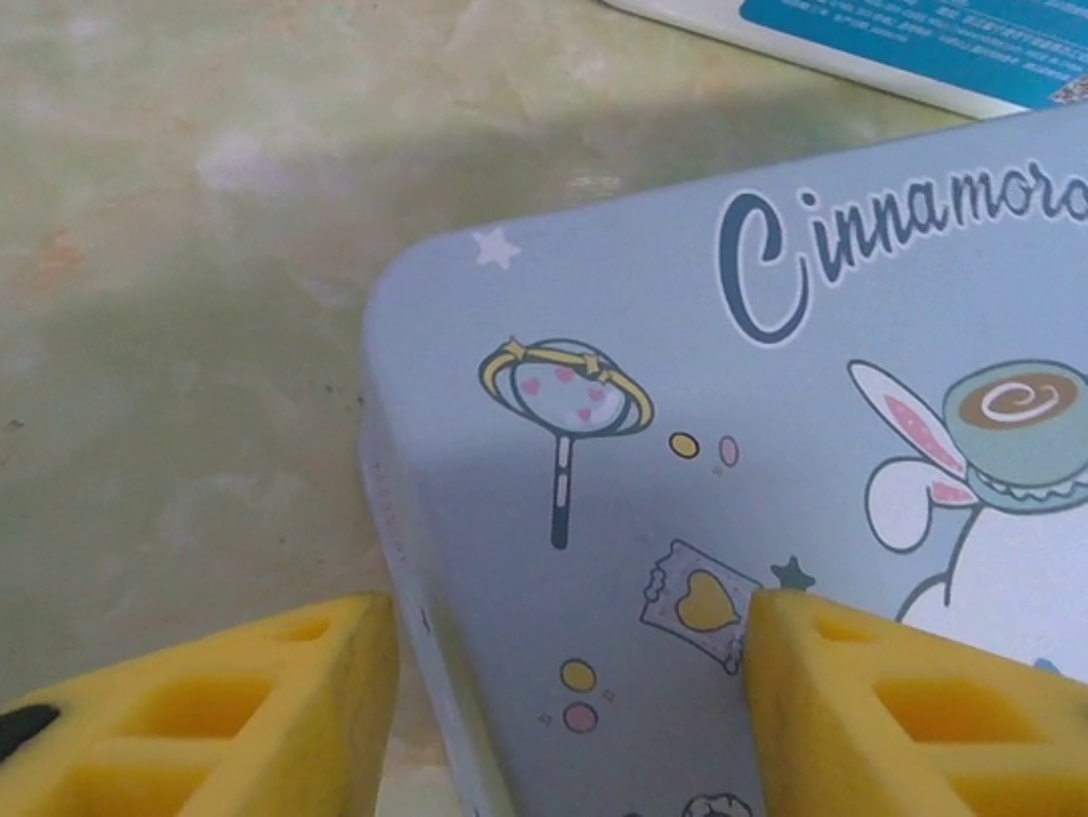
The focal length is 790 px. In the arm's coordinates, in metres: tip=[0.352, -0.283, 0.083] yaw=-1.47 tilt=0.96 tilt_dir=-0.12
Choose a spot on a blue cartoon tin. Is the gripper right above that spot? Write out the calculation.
Blue cartoon tin: at (885, 378)
Where the gripper would land: (568, 582)
Error right in the image ≈ 0.044 m
Error up in the image ≈ 0.029 m
Image right, in the arm's axes = (cos(yaw), sin(yaw)) = (cos(-1.47), sin(-1.47)) = (0.101, -0.995)
Image up, in the arm's axes = (-sin(yaw), cos(yaw)) = (0.995, 0.101)
Move = error right · image right + error up · image up = 0.044 · (0.101, -0.995) + 0.029 · (0.995, 0.101) = (0.033, -0.041) m
New position = tip + move = (0.352, -0.283) + (0.033, -0.041) = (0.385, -0.324) m
Distance to move = √(0.033² + (-0.041)²) = 0.053 m
Lined up (within 0.02 m)? 0.053 ≥ 0.02, so no
